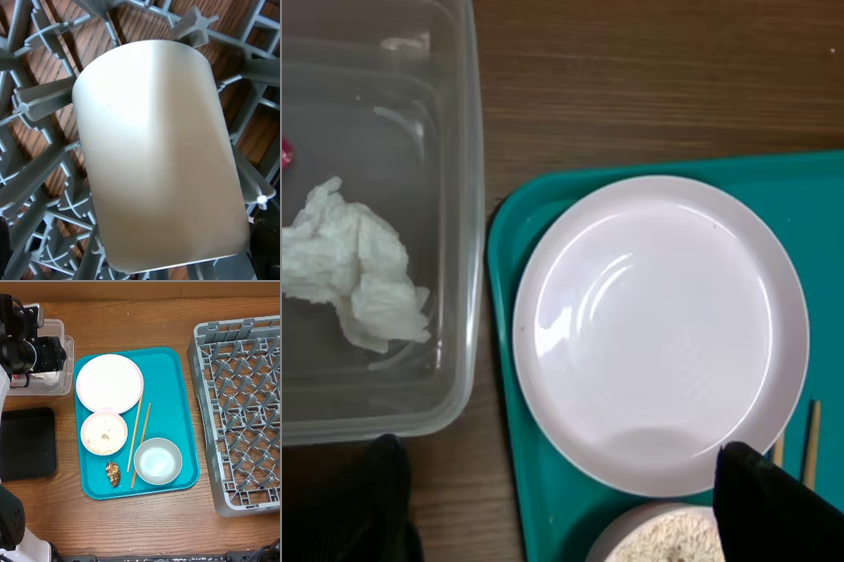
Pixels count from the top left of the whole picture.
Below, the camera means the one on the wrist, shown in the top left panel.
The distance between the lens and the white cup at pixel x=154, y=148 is 3.6 in.
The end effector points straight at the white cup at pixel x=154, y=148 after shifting 0.4 in right and 1.2 in up.
